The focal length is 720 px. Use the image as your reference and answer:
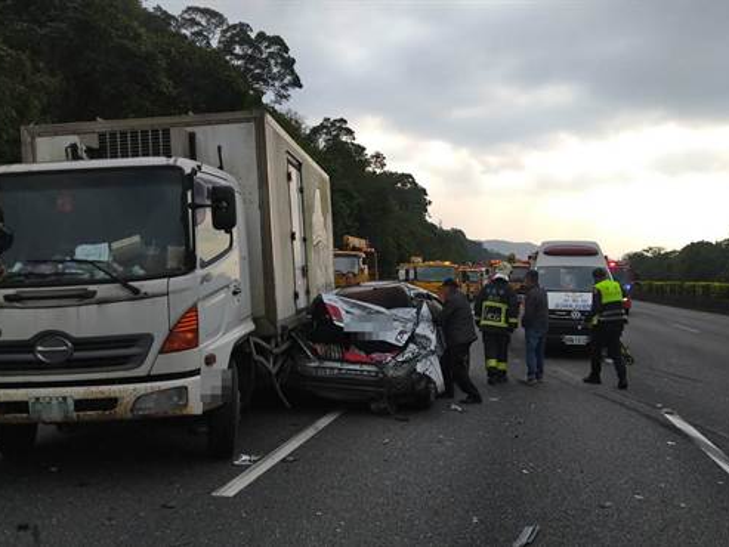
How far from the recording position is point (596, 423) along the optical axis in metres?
7.75

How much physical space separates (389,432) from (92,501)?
10.3ft

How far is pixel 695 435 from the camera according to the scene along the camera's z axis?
23.7ft

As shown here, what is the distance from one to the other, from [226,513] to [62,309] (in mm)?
1809

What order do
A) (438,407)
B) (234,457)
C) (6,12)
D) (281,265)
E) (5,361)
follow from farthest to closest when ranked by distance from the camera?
1. (6,12)
2. (438,407)
3. (281,265)
4. (234,457)
5. (5,361)

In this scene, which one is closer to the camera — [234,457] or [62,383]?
[62,383]

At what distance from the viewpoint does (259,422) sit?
7.82 meters

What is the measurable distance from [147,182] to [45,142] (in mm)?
2223

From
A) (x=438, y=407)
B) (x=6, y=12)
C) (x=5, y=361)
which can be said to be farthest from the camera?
(x=6, y=12)

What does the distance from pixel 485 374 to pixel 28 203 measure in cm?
814

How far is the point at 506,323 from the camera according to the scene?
410 inches

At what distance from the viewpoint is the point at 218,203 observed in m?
5.60

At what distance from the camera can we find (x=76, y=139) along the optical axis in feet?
23.0

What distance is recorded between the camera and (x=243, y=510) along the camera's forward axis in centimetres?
475

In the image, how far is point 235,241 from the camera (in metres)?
6.41

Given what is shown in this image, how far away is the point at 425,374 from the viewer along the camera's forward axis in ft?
27.8

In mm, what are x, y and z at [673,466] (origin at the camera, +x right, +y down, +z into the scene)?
(2589, 1617, 5992)

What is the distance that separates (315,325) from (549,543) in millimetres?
4840

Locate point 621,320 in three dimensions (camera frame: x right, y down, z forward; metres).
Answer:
(3.79, 0.69, 10.54)

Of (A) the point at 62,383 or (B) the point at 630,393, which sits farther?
(B) the point at 630,393

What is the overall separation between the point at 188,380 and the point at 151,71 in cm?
3545

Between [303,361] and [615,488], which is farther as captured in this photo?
[303,361]

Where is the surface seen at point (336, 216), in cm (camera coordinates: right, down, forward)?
(-254, -515, 6503)
